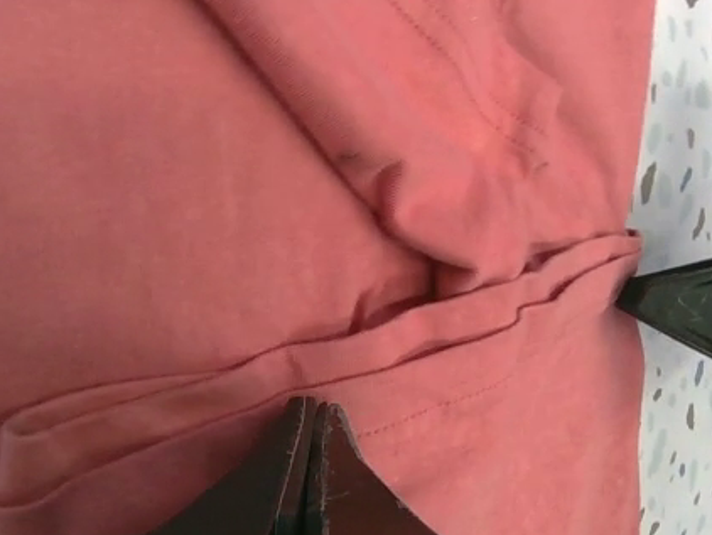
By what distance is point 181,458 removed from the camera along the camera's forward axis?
0.404ft

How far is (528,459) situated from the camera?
220mm

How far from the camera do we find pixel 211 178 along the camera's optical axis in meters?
0.132

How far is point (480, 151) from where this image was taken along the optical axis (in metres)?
0.186

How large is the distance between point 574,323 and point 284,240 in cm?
12.7

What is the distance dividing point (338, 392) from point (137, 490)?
0.049 meters

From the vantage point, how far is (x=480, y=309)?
17.8 cm

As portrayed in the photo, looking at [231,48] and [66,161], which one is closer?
[66,161]

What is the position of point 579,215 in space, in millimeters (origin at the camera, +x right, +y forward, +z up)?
(77, 228, 18)

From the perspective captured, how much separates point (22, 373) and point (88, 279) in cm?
1.9

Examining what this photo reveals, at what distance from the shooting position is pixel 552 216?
21.7 cm

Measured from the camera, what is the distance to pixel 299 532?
0.079 m

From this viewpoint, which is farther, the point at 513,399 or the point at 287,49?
the point at 513,399

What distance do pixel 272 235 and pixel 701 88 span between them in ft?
0.908

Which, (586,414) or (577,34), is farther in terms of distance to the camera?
(586,414)

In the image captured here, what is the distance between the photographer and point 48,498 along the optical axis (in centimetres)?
10.7

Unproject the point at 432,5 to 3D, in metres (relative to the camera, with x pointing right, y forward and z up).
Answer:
(0.019, 0.169, 0.066)

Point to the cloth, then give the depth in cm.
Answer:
(223, 149), 13.3 cm
